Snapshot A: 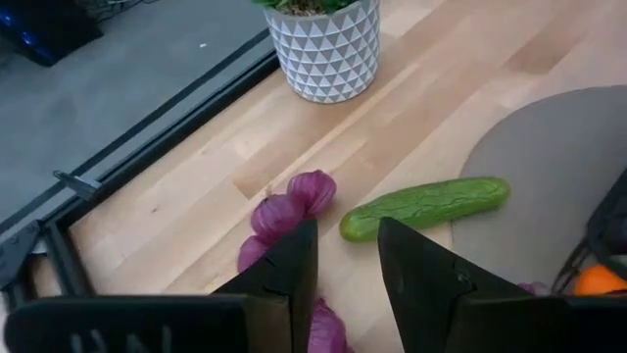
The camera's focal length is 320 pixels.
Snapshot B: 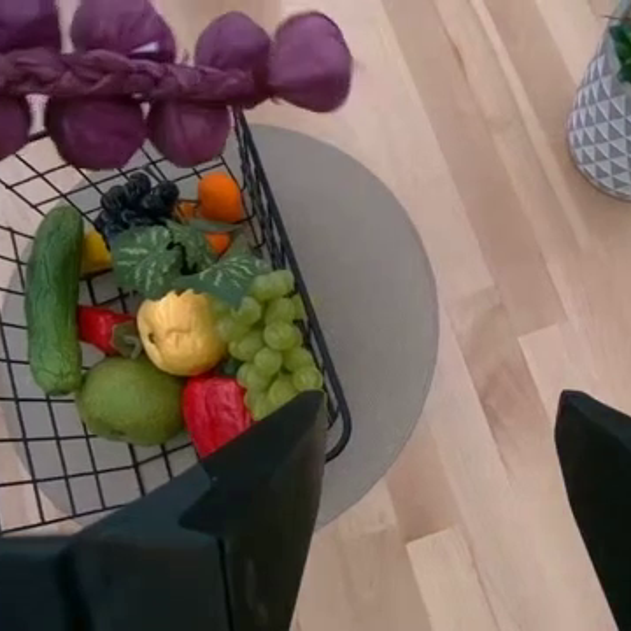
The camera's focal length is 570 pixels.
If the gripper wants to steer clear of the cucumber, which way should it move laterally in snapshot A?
left

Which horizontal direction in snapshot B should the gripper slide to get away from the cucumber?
right

